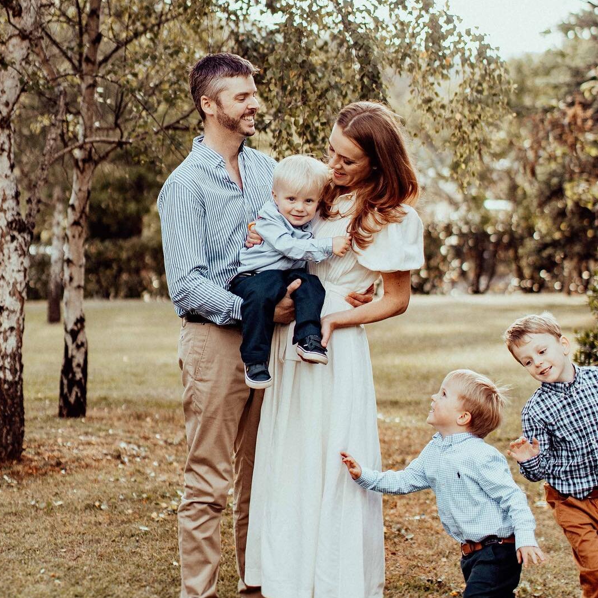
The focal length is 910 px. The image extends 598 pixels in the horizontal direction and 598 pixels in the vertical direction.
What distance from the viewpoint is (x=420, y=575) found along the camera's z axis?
478 cm

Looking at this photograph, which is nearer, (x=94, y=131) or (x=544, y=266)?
(x=94, y=131)

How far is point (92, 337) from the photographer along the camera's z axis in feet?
52.0

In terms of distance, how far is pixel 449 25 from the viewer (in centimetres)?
637

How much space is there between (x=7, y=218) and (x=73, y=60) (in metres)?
2.56

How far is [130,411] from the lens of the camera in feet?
29.2

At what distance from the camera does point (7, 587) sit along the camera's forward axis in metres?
4.21

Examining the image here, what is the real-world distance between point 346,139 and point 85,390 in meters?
5.64

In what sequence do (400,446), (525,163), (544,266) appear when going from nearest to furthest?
(400,446) < (525,163) < (544,266)

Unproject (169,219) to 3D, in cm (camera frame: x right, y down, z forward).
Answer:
(-49, -30, 347)

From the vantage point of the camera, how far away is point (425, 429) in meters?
8.61

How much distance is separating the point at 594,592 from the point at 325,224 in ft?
5.55

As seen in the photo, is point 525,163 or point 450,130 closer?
point 450,130

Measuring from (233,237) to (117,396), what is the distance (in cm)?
667

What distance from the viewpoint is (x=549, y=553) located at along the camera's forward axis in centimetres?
521

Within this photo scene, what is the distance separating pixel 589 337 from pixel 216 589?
3432 mm

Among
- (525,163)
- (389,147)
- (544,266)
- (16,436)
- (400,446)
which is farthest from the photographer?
(544,266)

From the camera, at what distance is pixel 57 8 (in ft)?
24.9

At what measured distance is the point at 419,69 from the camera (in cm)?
661

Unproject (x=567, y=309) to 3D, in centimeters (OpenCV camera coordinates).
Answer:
(547, 22, 1865)

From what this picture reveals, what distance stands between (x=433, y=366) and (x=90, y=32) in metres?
6.52

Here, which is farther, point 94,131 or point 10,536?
point 94,131

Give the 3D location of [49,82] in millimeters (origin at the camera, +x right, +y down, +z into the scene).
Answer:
(-1869, -1621, 6794)
